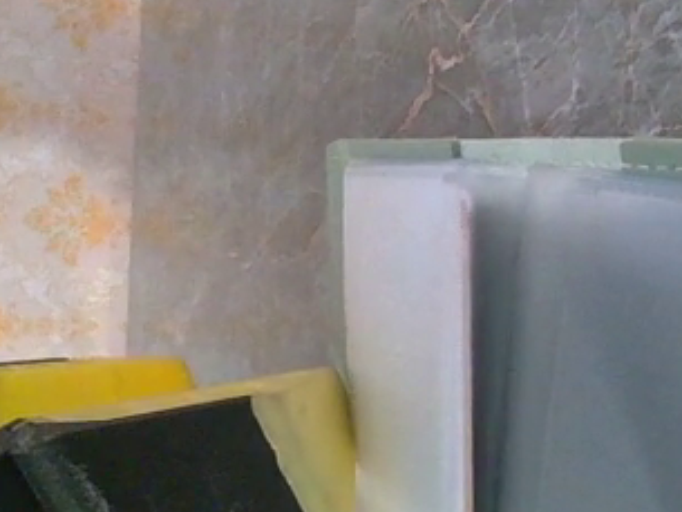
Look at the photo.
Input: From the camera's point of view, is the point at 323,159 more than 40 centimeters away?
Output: No
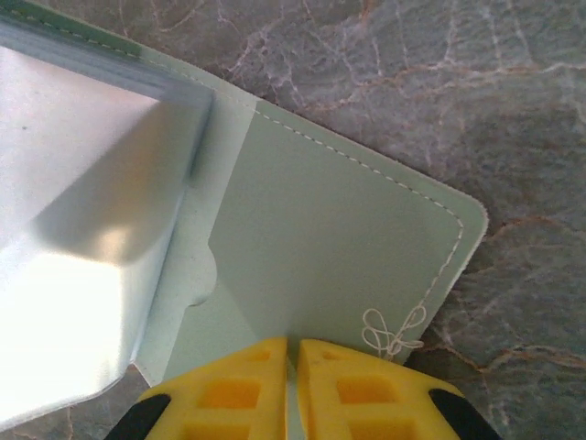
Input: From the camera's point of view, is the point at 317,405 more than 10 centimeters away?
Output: No
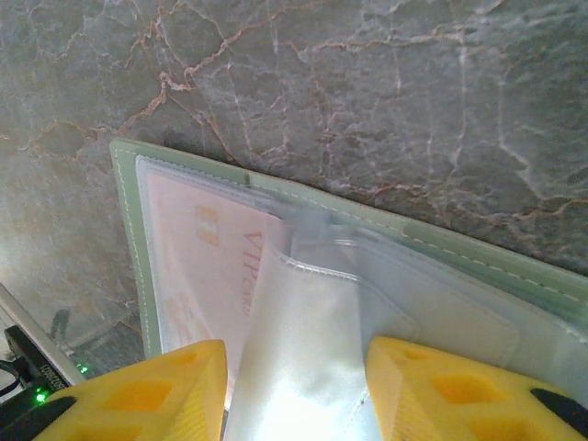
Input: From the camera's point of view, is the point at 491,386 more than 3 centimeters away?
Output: Yes
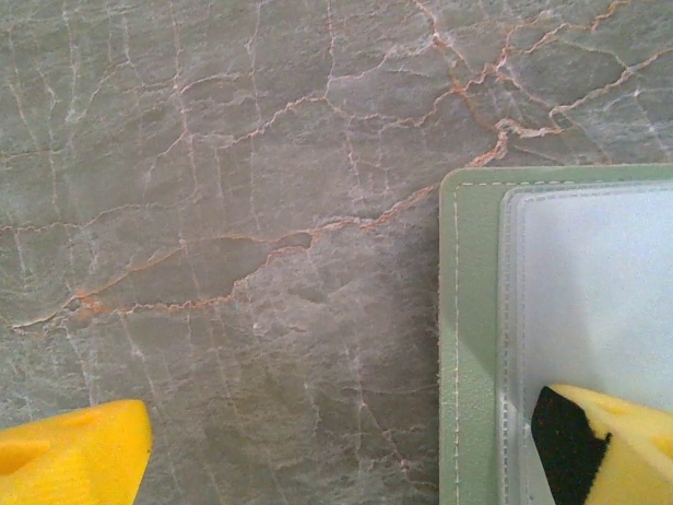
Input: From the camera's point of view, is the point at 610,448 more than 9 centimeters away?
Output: No
